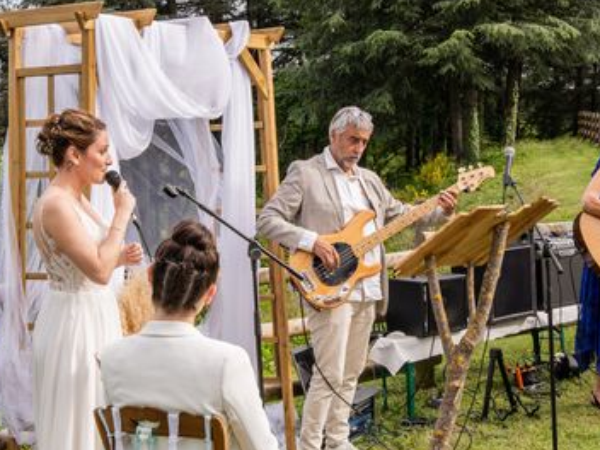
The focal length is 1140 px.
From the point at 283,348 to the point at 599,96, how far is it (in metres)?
33.9

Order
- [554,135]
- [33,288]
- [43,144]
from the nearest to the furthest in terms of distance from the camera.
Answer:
[43,144] → [33,288] → [554,135]

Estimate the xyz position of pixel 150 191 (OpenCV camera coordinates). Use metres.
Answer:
(-0.92, -0.20, 7.06)

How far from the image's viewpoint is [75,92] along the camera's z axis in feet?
20.6

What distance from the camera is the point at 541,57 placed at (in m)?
29.4

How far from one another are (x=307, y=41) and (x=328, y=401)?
24.0 meters

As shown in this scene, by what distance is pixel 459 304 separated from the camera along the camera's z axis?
8173 millimetres

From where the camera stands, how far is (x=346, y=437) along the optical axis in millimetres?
6760

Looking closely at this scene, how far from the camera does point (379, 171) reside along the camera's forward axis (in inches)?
1334

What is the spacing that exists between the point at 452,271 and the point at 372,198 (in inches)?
89.7

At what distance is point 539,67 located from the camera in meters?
29.7

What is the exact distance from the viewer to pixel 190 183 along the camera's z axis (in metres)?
7.09

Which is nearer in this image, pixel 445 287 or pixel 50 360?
pixel 50 360

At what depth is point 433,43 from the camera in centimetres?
2795

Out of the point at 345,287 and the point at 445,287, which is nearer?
the point at 345,287

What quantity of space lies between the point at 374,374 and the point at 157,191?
2.54 m

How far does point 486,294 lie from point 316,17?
24.8 m

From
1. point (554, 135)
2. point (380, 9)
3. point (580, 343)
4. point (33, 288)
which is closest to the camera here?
point (33, 288)

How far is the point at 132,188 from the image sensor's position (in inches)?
275

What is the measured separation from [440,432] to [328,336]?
1.09 metres

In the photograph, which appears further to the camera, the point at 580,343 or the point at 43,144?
the point at 580,343

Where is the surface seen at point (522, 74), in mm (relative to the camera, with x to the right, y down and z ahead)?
(6242, -4228, 31860)

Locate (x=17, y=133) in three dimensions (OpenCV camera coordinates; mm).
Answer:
(-1494, -481, 6083)
